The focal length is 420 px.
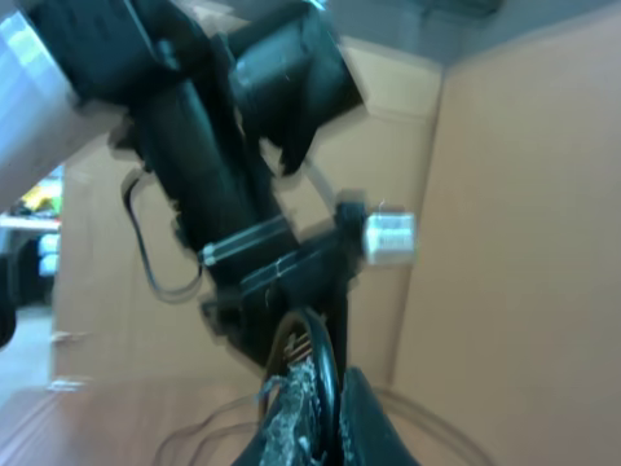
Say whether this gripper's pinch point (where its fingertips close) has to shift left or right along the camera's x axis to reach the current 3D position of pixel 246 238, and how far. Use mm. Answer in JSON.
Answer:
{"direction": "left", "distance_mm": 39}

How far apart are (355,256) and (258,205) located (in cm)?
7.1

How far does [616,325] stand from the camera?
0.46 meters

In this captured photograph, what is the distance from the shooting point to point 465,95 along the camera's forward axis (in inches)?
33.25

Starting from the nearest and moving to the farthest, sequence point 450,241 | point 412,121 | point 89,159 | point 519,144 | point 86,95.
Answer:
1. point 86,95
2. point 519,144
3. point 450,241
4. point 89,159
5. point 412,121

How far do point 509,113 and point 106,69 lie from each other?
66.8 cm

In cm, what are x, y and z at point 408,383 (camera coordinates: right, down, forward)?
(22.5, 34.6, 94.9)

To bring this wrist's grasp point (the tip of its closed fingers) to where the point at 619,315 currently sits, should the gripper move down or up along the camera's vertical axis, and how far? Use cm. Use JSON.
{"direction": "down", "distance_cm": 6.1}

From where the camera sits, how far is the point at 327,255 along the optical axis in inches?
8.65

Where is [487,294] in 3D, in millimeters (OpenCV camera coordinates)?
(304, 106, 701)

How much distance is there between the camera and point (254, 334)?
0.716 feet

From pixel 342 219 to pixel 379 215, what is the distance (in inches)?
0.97

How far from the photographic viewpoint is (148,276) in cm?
93.1

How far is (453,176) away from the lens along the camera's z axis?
85.8 cm

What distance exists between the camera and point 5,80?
22.4cm

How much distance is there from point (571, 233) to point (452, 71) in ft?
1.68

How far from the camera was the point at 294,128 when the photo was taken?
0.713 ft

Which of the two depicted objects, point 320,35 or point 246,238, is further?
point 246,238

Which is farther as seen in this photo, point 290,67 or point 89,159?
point 89,159

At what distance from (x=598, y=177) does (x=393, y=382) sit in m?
0.69

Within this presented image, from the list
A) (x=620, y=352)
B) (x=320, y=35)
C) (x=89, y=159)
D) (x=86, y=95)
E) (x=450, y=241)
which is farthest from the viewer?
(x=89, y=159)

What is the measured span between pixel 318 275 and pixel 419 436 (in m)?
0.76

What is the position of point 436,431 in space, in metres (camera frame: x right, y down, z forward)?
(0.249, 0.391, 0.808)

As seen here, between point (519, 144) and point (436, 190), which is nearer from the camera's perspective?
point (519, 144)

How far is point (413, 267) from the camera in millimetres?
992

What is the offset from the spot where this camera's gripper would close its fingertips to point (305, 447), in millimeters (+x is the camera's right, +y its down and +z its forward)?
(-7, -4, -35)

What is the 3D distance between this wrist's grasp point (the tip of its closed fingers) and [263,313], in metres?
0.12
